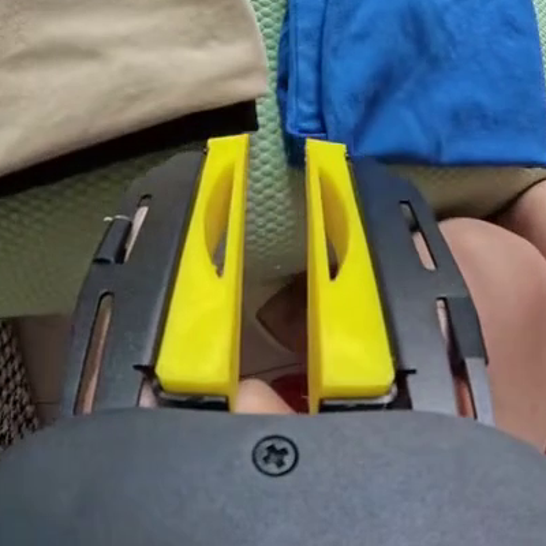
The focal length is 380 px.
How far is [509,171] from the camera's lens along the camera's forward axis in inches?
12.48

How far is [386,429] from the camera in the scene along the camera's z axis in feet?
0.19

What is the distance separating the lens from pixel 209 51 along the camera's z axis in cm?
18.3

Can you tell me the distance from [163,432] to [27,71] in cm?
18.0

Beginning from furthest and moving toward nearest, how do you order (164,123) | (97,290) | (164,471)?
(164,123) → (97,290) → (164,471)

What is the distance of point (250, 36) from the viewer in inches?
7.49

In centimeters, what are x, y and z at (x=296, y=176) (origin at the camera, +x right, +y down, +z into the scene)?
(1.7, -6.7, 26.3)

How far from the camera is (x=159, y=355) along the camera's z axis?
7.3cm

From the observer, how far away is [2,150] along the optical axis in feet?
0.49

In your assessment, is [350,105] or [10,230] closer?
[10,230]

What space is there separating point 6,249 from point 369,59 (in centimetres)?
29.4

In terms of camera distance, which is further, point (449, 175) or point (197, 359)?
point (449, 175)

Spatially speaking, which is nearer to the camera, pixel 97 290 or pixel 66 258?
pixel 97 290

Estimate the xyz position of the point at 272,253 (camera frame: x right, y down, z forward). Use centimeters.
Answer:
(0.0, -1.5, 29.1)

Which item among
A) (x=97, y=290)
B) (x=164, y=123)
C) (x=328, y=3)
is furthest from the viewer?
(x=328, y=3)

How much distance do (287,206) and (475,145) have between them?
17.5 cm

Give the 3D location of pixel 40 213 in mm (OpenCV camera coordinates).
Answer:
(-148, -30, 217)

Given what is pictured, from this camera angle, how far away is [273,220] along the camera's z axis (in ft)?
0.90

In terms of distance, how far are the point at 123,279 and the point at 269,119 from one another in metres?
0.20

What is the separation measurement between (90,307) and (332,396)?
5.1 centimetres

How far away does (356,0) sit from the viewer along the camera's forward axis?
0.24 m

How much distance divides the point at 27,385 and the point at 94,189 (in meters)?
0.68

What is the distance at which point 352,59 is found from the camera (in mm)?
245
